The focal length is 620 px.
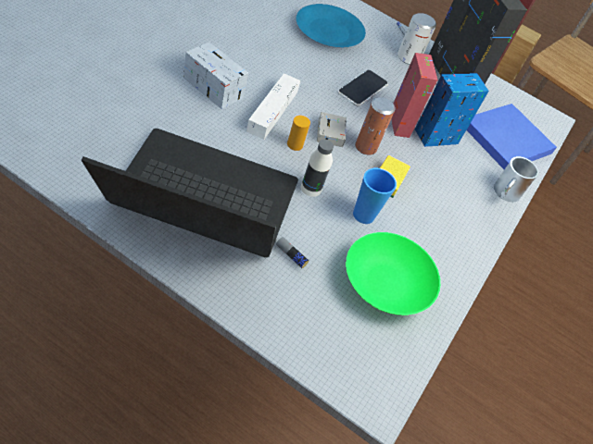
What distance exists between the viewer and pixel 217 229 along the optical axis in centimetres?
110.2

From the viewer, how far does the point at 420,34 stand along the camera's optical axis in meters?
1.60

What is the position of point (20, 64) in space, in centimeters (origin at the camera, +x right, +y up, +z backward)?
(-60.8, 34.8, -136.0)

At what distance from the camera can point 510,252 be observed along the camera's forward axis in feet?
8.63

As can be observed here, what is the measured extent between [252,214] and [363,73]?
58.5 cm

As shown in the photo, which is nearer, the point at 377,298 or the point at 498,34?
the point at 377,298

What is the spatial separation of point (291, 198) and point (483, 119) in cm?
59.1

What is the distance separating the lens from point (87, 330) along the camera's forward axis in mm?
2011

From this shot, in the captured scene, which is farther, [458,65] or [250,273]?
[458,65]

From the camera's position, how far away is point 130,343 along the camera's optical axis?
2.01m

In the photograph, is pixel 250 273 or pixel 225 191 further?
pixel 225 191

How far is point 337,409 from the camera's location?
3.338 ft

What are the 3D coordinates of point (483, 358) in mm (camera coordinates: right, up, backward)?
(687, -503, -2267)

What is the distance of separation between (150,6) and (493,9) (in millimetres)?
852

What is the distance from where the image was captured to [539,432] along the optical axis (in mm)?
2129

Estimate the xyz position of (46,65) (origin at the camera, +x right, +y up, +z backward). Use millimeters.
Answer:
(-557, 350, -1375)

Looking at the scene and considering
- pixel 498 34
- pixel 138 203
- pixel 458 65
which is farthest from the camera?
pixel 458 65

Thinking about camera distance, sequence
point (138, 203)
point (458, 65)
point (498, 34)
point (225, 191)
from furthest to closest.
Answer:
point (458, 65)
point (498, 34)
point (225, 191)
point (138, 203)

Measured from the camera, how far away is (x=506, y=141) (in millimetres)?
1512

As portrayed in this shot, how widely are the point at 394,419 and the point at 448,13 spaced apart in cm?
107.8

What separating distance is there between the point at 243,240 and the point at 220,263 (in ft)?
0.24

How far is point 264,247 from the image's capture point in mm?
1108

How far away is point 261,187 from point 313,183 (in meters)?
0.11
